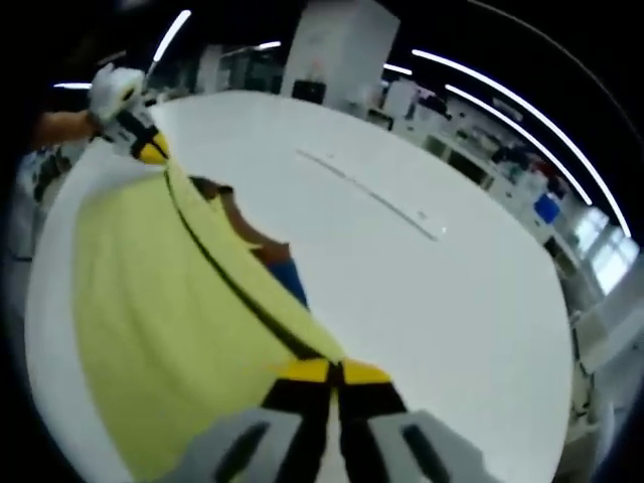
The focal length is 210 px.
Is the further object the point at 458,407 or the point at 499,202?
the point at 499,202

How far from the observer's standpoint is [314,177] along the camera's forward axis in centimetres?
30.2

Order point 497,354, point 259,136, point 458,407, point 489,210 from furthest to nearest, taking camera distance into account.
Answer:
point 489,210, point 259,136, point 497,354, point 458,407

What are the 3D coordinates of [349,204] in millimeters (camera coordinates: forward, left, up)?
(272, -26, 73)

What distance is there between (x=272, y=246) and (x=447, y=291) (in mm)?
190

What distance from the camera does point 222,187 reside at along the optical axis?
0.732 feet

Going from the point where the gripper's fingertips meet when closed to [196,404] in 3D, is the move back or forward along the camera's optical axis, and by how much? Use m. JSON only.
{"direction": "back", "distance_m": 0.043}

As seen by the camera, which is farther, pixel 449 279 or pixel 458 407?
pixel 449 279

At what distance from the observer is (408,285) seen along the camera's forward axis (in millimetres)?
200

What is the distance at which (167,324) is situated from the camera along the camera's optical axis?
0.350 feet

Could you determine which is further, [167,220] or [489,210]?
[489,210]

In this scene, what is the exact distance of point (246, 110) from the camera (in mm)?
601

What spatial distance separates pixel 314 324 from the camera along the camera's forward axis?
0.130 m

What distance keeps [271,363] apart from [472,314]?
0.698 ft

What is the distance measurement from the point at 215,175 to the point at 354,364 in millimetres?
290

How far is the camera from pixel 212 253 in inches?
6.05

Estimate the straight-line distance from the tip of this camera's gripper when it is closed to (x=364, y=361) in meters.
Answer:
0.025

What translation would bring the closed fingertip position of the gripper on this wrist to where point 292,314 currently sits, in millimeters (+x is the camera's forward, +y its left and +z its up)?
(5, 36, 20)

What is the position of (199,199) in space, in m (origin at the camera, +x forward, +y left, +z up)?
(0.191, 0.142, 0.066)

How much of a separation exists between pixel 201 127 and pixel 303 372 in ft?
2.018

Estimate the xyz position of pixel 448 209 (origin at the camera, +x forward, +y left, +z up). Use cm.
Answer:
(36.3, -23.3, 10.0)

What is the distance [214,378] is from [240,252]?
100 mm

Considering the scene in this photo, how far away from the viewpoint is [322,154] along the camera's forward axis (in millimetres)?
377

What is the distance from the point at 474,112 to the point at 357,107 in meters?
4.205

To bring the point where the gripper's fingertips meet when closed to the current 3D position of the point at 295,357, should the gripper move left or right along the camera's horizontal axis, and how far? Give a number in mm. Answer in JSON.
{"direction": "left", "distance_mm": 32}

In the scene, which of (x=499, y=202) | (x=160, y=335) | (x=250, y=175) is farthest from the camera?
(x=499, y=202)

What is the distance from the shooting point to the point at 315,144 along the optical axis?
0.414 metres
